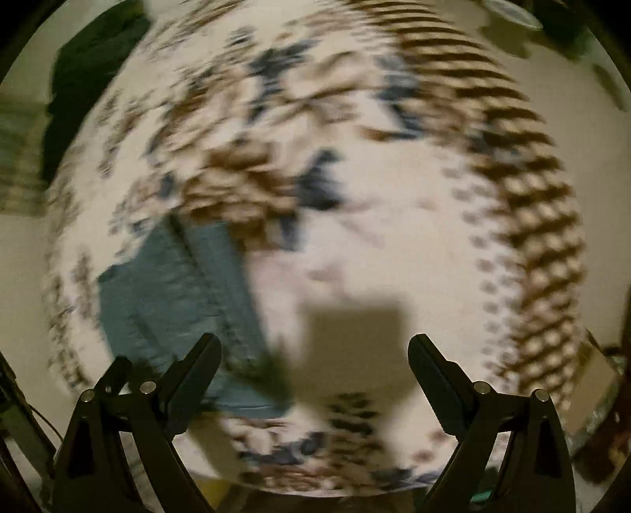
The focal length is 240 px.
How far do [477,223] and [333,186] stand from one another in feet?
0.458

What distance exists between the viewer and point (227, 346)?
262mm

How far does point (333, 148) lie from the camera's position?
217 millimetres

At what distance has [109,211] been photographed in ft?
1.174

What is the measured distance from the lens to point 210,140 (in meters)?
0.269

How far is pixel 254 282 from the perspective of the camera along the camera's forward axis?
0.813ft

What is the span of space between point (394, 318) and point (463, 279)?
0.074 meters

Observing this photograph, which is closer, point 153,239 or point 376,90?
point 376,90

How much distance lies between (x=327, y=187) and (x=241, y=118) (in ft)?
0.506

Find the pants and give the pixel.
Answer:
(174, 300)

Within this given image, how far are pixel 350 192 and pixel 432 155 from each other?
88 mm

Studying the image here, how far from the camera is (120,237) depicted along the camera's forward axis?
336 mm

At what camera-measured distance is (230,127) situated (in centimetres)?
25.9

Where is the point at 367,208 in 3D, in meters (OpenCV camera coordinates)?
(0.052, -0.052, 0.209)

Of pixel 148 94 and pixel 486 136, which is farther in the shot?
pixel 148 94

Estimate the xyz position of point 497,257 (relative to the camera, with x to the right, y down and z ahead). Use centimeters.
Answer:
(17.0, -0.8, 17.2)

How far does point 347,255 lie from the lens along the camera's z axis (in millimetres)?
217

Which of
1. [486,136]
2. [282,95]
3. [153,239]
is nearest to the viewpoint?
[486,136]
